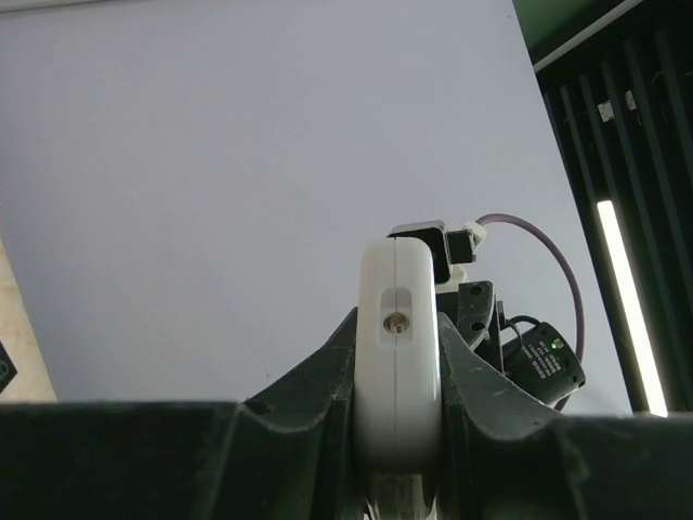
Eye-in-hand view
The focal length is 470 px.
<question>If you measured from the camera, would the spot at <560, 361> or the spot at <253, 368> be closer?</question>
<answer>The spot at <560, 361>.</answer>
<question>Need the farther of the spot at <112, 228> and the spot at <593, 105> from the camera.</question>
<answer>The spot at <593, 105>.</answer>
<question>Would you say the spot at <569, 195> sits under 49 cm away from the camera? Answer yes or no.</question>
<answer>No.</answer>
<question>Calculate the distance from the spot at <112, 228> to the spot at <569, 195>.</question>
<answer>82.4 cm.</answer>
